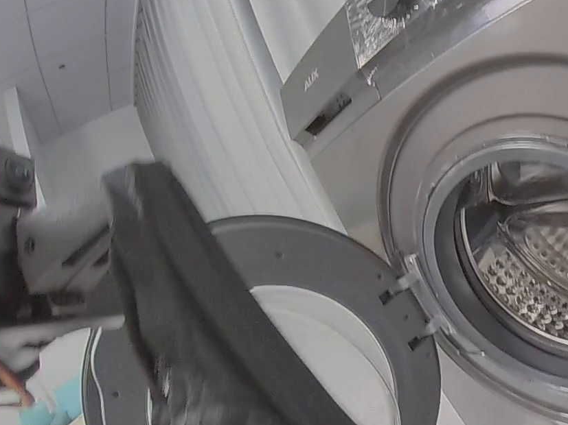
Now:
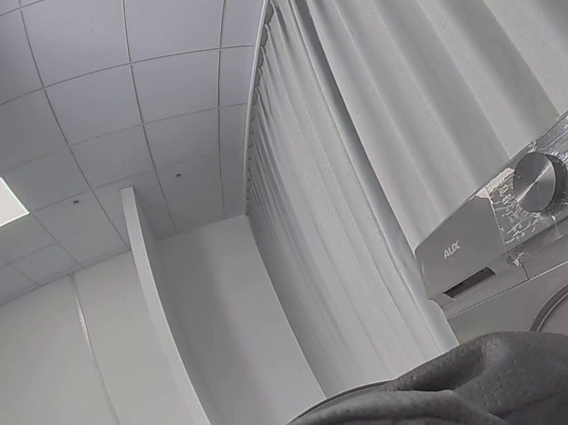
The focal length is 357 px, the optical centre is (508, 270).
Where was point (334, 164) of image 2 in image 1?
[223, 32]
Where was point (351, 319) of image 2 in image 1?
[244, 205]
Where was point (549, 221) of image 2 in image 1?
[398, 28]
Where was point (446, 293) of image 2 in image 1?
[307, 131]
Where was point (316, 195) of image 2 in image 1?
[205, 69]
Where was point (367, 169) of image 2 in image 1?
[256, 34]
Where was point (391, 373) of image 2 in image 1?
hidden
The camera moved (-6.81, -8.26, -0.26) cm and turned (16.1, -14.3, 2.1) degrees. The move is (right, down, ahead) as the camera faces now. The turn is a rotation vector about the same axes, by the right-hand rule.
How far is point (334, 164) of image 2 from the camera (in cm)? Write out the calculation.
Same point in image 1: (223, 32)
Lens distortion: too large to triangulate
Depth ≈ 155.2 cm
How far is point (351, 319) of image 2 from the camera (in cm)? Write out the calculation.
Same point in image 1: (244, 205)
Lens distortion: too large to triangulate
Depth ≈ 206.6 cm
